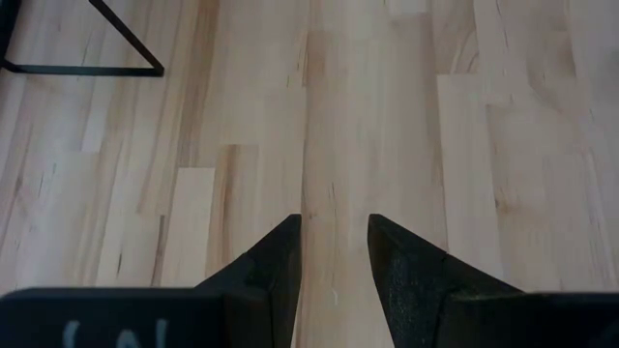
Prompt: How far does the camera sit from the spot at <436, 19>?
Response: 34.9 cm from the camera.

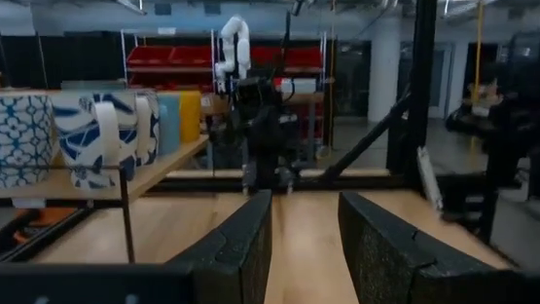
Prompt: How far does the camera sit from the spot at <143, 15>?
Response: 464.1 cm from the camera.

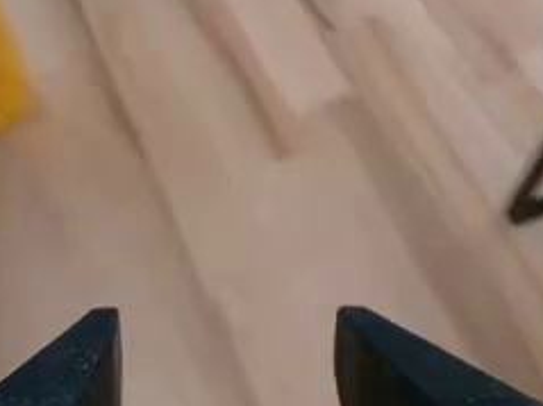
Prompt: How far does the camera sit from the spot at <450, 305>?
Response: 40.5 cm from the camera.

